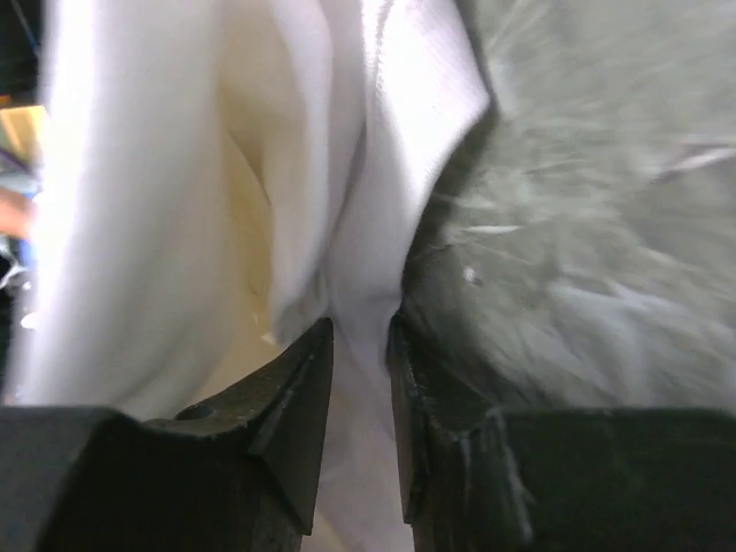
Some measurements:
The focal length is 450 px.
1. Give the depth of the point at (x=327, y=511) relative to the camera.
0.178 m
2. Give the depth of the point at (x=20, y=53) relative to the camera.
0.325 m
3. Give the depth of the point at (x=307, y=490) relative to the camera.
0.102 m
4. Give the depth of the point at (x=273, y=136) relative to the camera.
0.121 m
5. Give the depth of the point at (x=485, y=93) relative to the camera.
0.082 m
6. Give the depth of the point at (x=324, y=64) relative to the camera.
0.103 m
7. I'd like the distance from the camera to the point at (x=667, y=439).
0.032 m
